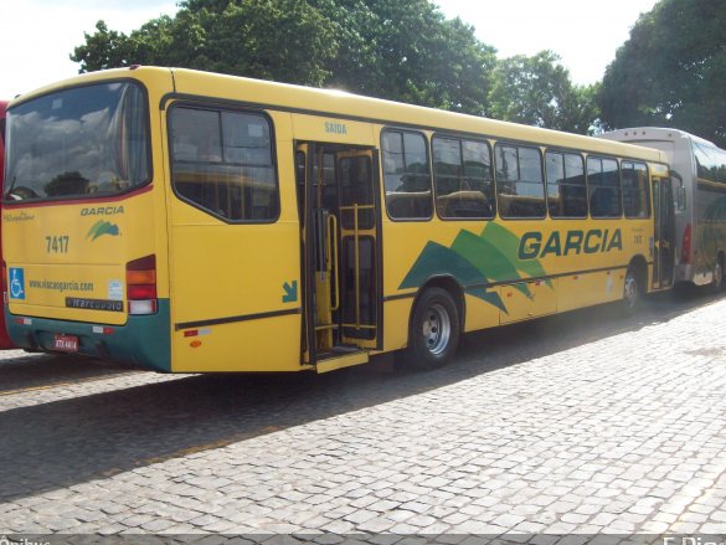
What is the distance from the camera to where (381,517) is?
455 centimetres

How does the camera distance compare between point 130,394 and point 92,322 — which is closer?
point 92,322

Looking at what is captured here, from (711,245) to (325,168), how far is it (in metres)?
13.7

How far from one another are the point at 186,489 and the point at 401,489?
1.44 metres

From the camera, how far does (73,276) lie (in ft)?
22.2

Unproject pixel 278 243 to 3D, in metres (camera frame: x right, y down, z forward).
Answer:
(-0.80, -0.27, 7.20)

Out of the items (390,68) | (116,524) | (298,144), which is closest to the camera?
(116,524)

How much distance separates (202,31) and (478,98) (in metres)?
15.8

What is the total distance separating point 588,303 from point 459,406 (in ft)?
20.9

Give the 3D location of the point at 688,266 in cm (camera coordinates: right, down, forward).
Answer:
(738, -14, 1723)

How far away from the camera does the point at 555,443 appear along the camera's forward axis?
601cm

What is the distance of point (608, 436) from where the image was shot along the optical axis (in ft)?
20.3

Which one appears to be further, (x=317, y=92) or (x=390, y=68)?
(x=390, y=68)

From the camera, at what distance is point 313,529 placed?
4380 mm

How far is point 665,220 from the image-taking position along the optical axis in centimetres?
1610

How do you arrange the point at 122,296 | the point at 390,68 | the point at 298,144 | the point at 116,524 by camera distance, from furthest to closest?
1. the point at 390,68
2. the point at 298,144
3. the point at 122,296
4. the point at 116,524

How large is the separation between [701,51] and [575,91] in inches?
641

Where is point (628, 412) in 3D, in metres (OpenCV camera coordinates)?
(2.42, 1.28, 6.93)

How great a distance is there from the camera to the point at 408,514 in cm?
457

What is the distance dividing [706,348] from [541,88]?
42.3m

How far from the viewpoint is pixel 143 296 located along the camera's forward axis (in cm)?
623

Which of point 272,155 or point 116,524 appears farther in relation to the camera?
point 272,155

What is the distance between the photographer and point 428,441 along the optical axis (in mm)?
6143
